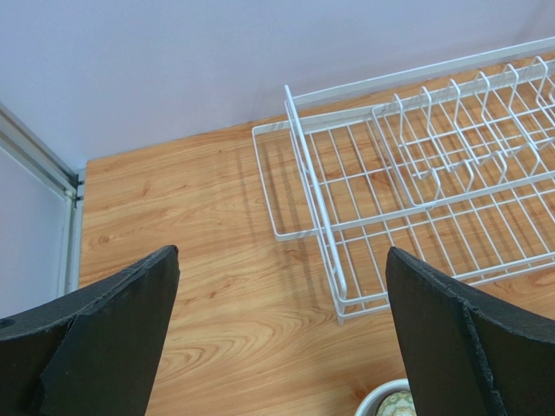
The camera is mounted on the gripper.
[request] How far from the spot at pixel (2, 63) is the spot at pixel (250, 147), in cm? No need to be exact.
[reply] 32 cm
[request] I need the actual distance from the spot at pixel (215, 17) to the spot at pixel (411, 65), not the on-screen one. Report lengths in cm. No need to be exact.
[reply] 30 cm
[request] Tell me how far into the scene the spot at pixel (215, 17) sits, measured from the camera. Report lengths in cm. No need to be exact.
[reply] 45 cm
